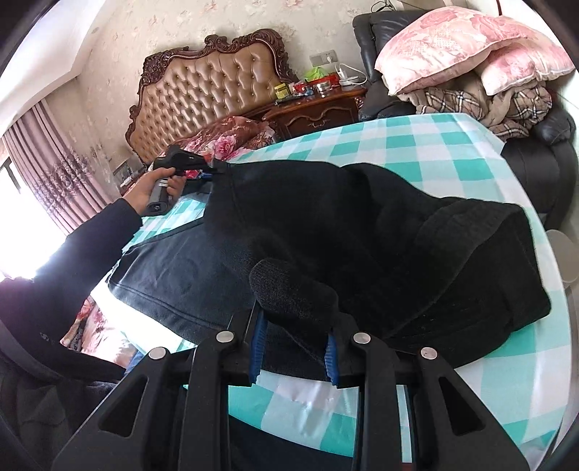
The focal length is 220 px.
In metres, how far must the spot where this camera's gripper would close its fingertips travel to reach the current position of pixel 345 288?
0.07

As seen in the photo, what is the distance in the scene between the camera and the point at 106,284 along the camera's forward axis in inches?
19.57

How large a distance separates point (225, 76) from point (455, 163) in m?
1.64

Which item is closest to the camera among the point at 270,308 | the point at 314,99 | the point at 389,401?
the point at 389,401

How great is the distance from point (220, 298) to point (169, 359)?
0.639 ft

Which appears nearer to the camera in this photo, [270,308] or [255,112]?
[270,308]

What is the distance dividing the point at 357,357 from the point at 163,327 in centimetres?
30.3

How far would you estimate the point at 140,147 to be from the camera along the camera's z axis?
1.99 meters

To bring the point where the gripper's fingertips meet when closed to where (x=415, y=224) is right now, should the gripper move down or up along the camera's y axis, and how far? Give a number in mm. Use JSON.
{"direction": "up", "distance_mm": 52}

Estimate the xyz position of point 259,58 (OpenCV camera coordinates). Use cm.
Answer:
(-21.1, -119.6, 109.7)

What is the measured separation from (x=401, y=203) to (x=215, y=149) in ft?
3.80

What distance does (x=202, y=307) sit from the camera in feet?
0.84

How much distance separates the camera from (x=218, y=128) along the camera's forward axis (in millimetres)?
1314

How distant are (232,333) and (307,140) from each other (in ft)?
1.73

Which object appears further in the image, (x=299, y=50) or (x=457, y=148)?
(x=299, y=50)

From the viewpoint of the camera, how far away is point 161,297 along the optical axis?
0.31 m

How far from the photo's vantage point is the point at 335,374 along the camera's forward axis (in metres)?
0.07

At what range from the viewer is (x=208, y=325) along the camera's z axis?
23.2 cm

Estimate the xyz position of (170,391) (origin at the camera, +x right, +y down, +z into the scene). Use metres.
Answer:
(-0.041, 0.051, 0.054)

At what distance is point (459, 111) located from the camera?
0.43m

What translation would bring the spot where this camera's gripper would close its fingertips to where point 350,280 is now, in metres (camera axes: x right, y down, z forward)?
(0.049, -0.003, 0.053)

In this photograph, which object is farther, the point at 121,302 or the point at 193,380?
the point at 121,302

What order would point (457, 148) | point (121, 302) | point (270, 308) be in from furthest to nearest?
point (121, 302)
point (457, 148)
point (270, 308)

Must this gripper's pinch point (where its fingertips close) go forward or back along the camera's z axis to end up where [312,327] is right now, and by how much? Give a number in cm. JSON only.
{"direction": "back", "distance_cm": 3.2}

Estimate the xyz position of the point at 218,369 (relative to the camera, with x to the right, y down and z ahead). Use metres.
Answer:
(-0.024, 0.042, 0.061)

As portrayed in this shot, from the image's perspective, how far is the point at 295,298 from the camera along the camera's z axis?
0.10 metres

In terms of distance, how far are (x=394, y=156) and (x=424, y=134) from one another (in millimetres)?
104
